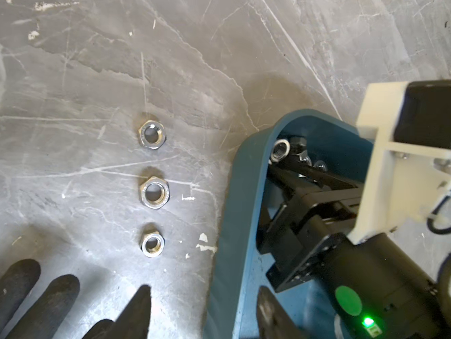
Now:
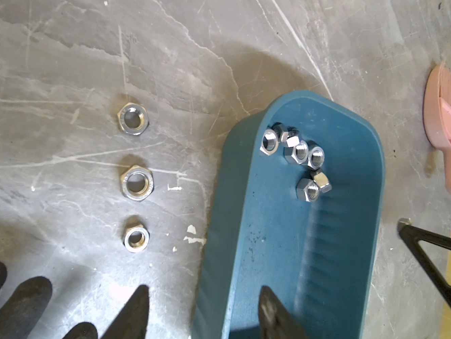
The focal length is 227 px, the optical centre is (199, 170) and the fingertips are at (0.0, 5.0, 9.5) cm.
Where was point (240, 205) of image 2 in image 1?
[249, 214]
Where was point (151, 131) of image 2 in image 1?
[167, 146]
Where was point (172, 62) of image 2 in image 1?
[187, 83]
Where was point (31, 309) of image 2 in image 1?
[63, 302]
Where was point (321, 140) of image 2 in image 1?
[326, 153]
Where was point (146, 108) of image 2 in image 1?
[164, 124]
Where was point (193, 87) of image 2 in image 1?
[206, 106]
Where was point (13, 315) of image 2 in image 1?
[48, 307]
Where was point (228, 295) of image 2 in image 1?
[238, 300]
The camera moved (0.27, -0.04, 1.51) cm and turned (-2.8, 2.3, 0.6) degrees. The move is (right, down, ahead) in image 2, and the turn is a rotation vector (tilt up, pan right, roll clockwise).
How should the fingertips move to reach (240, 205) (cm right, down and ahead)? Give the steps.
In image 1: (249, 214)
Lens distortion: small
Corrected for the turn = (249, 214) rotated by (2.8, -2.3, -0.6) degrees = (240, 202)
Shift in y = 202 − 205 = -3 px, too small to triangulate
Estimated depth ≈ 15.6 cm
Right of the camera ≈ 2.8 cm
Down from the camera ≈ 2.2 cm
Offset = (right, down, depth) − fingertips = (2.8, 2.2, 15.6) − (0.0, 5.0, 9.5) = (2.8, -2.8, 6.1) cm
Is that point where the fingertips would close? no
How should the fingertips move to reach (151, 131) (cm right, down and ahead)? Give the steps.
In image 1: (167, 146)
Lens distortion: small
Corrected for the turn = (167, 146) rotated by (2.8, -2.3, -0.6) degrees = (157, 135)
Shift in x = 157 − 151 = 6 px, too small to triangulate
Estimated depth ≈ 18.4 cm
Right of the camera ≈ -3.9 cm
Down from the camera ≈ -2.9 cm
Offset = (right, down, depth) − fingertips = (-3.9, -2.9, 18.4) − (0.0, 5.0, 9.5) = (-3.9, -7.9, 8.9) cm
Is that point where the fingertips would close? no
